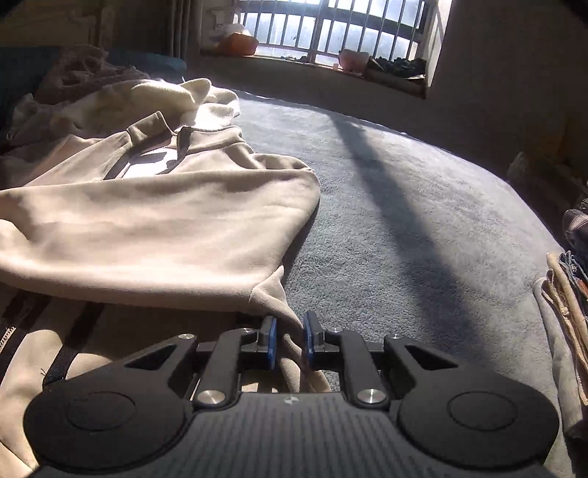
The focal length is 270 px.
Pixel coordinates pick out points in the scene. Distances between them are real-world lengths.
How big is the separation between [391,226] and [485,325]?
0.512 feet

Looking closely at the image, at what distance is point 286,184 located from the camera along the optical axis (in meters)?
0.295

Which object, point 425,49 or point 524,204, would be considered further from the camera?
point 425,49

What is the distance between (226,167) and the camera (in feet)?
1.102

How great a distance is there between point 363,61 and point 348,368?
201.6 centimetres

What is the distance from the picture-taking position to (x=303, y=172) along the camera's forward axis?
0.311 m

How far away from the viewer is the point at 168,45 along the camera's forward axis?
1.155 meters

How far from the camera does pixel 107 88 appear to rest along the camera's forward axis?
413 millimetres

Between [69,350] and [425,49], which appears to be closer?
[69,350]

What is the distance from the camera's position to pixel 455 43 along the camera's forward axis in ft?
3.051

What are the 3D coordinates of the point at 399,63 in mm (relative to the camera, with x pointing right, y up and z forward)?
(708, 1252, 1398)

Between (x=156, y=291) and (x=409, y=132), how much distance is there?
60.72 inches

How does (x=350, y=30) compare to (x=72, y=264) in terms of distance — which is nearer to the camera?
(x=72, y=264)

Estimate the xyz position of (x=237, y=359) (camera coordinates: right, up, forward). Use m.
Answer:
(-0.017, -0.033, 0.079)

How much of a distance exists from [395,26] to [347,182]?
2109 millimetres

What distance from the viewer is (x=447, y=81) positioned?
3.545 ft

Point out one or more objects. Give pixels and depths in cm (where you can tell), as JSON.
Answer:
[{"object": "grey-blue blanket", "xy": [404, 205], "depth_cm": 35.8}, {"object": "barred window", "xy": [330, 29]}]

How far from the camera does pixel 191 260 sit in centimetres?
20.0
